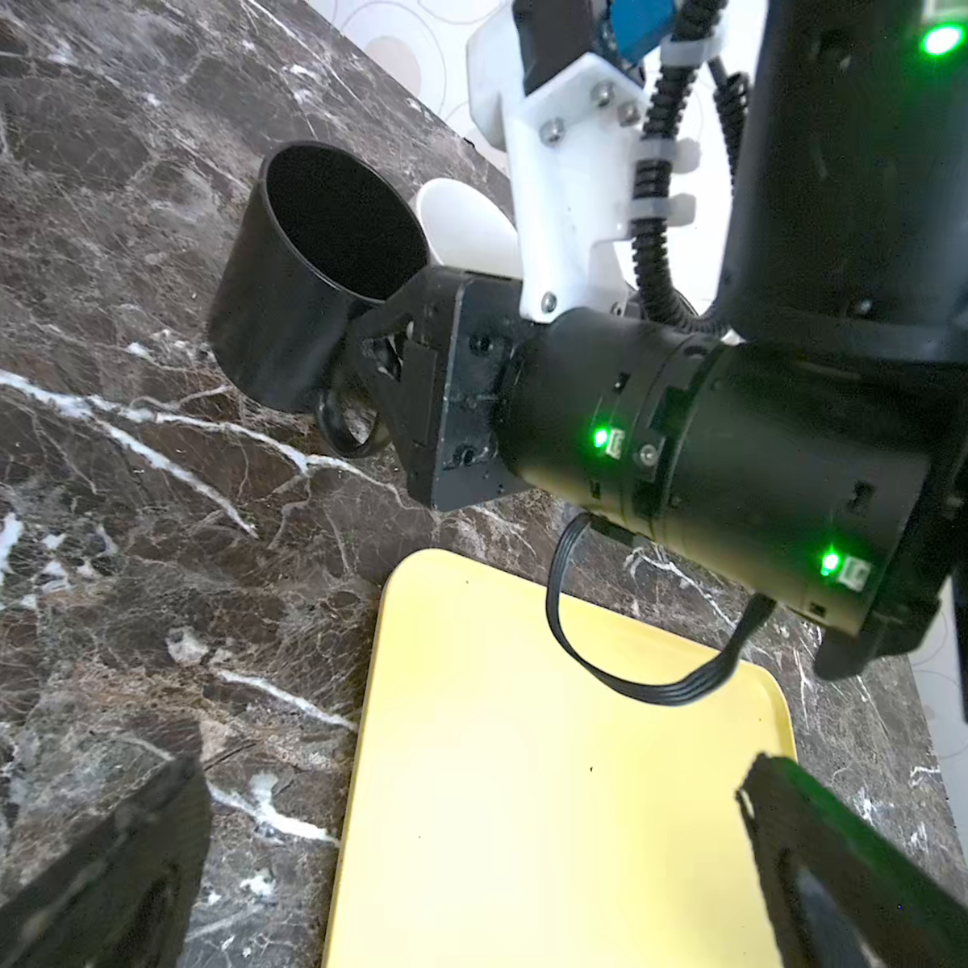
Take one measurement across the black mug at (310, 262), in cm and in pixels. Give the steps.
Physical span ≈ 12.1 cm
Edge pixels: (231, 381), (373, 170)
Span in pixels = √((373 - 231)² + (381 - 170)²) = 254 px
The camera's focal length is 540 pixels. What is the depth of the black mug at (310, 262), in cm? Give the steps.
Depth = focal length · physical span / span in pixels = 540 · 12.1 / 254 = 25.7 cm
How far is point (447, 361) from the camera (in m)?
0.15
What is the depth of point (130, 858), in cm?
7.3
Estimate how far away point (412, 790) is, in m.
0.26
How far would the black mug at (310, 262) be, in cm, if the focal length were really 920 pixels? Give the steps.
Depth = focal length · physical span / span in pixels = 920 · 12.1 / 254 = 43.8 cm
